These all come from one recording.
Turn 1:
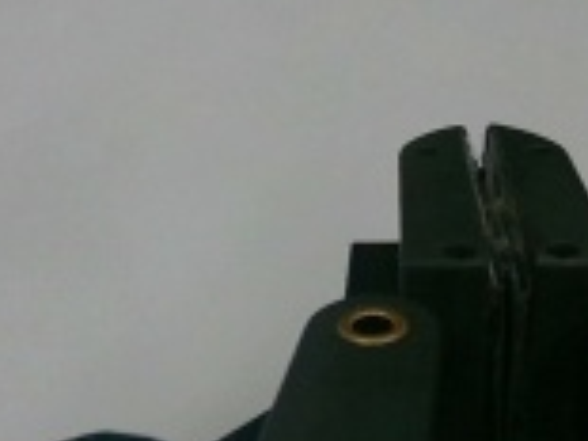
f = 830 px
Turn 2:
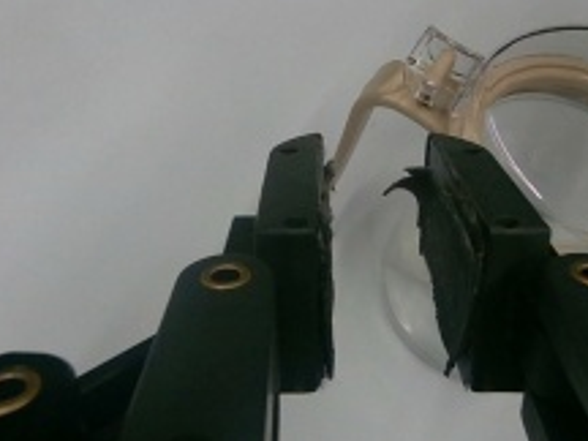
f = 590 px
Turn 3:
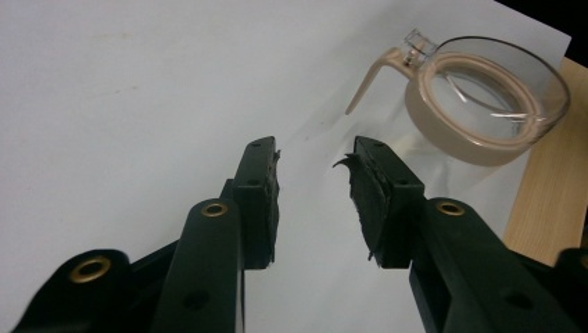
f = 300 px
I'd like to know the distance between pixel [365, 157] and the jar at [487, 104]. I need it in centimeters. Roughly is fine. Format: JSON {"estimate_cm": 15}
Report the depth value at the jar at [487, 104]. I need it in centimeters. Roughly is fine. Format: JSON {"estimate_cm": 20}
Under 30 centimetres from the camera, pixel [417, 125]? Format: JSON {"estimate": true}
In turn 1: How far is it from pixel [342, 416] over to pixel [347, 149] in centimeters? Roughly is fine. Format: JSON {"estimate_cm": 27}
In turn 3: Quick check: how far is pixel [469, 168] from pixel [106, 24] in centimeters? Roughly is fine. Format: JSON {"estimate_cm": 37}
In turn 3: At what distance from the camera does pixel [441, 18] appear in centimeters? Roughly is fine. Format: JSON {"estimate_cm": 39}
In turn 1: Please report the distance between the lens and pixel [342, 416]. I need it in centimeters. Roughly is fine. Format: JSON {"estimate_cm": 6}
